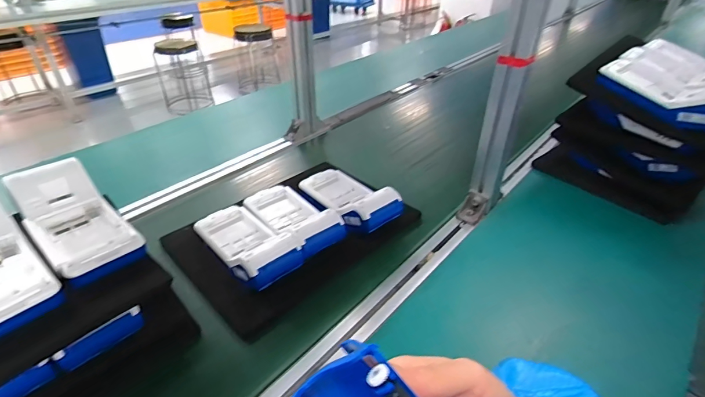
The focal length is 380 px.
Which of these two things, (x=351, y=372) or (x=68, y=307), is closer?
(x=351, y=372)

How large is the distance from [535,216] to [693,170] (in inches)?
9.98

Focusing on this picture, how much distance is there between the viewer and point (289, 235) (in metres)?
0.524

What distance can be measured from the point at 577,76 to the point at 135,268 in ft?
2.392

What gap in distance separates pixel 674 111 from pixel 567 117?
5.96 inches

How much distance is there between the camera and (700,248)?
0.618m

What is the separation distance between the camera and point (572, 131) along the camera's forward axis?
2.355ft

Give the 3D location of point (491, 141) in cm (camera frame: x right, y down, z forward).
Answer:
(21.8, -8.9, 60.1)

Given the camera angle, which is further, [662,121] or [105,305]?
[662,121]

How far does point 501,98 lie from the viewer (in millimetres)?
556

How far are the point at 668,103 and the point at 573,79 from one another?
0.144 m

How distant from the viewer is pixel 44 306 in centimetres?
35.7

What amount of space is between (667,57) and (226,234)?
86.5cm

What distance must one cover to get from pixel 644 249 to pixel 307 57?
717 mm

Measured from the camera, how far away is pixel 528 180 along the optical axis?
0.796 meters

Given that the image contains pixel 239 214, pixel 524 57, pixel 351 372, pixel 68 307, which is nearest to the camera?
pixel 351 372

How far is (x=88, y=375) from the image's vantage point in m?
0.412

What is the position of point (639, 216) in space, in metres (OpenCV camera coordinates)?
(0.504, 0.032, 0.674)

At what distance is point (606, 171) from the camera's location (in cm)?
71.5

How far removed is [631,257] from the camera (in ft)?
2.135

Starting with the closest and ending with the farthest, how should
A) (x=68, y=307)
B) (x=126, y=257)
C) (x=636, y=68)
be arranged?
(x=68, y=307) < (x=126, y=257) < (x=636, y=68)

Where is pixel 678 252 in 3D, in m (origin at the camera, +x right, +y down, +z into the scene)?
(0.525, 0.086, 0.618)

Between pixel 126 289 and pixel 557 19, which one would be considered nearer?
pixel 126 289
